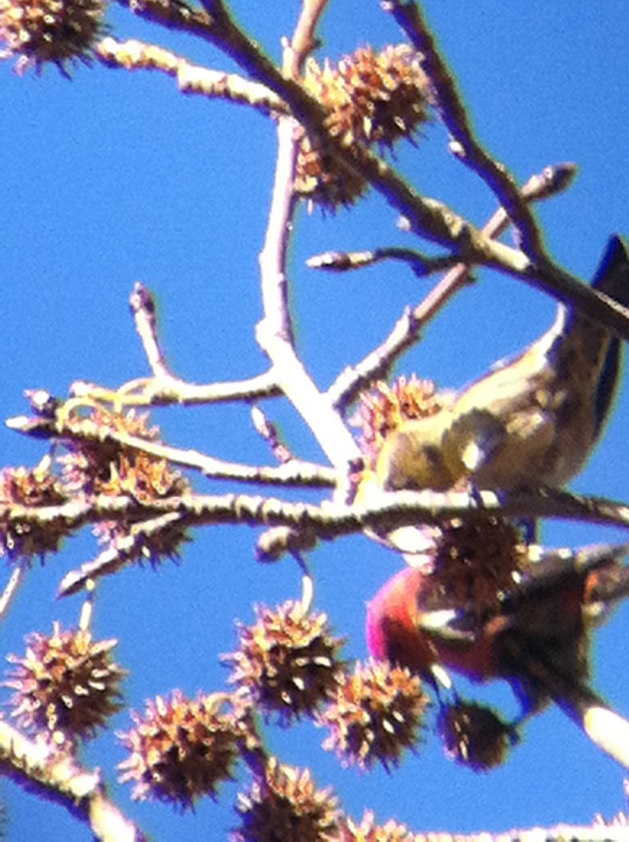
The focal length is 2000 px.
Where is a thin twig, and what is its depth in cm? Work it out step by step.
Location: (184, 455)
Edge pixels: (9, 420), (335, 483)
Size in the image = sqrt((335 - 9)^2 + (483 - 420)^2) = 332 px
True size: about 9.5 cm
Distance from the camera = focal length * true size / size in the image = 2000 * 9.5 / 332 = 57.2 cm
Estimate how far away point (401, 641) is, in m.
0.714
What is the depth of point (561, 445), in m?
0.716
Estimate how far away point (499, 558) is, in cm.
61.0
